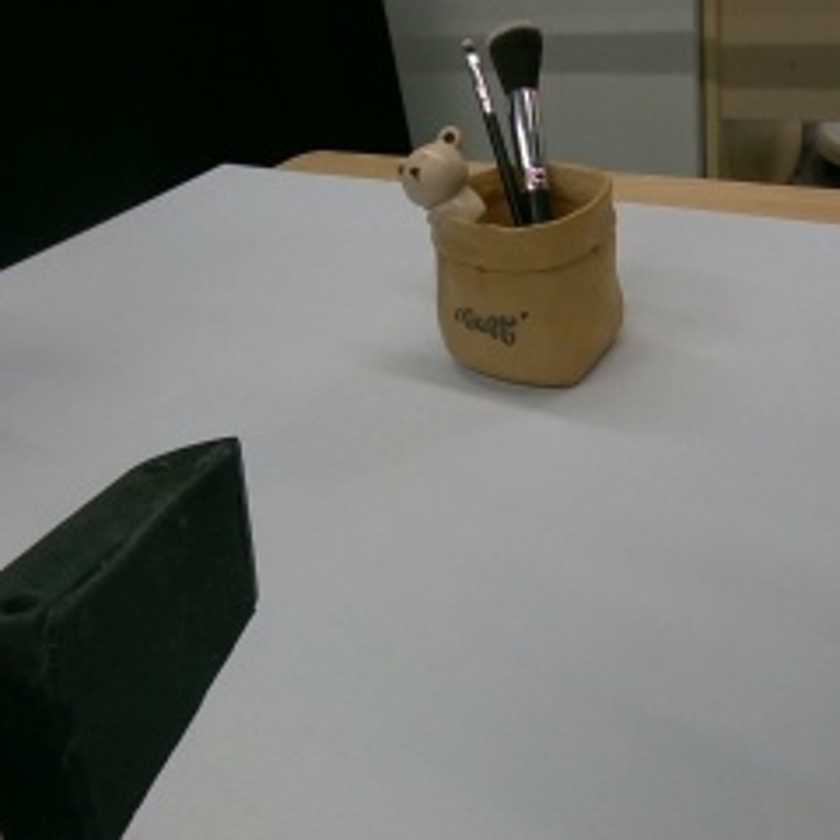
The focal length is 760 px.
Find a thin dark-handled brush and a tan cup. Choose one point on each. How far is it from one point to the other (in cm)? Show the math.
Thin dark-handled brush: at (516, 40), depth ~ 33.0 cm
Tan cup: at (526, 278), depth ~ 30.2 cm
Offset in the image plane ~ 10.9 cm
Depth offset = 33.0 - 30.2 = 2.8 cm
Distance = sqrt(offset in the image plane**2 + depth offset**2) = sqrt(10.9**2 + 2.8**2) = 11.3 cm
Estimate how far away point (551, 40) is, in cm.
153.6
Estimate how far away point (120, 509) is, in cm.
7.4
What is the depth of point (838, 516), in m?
0.25
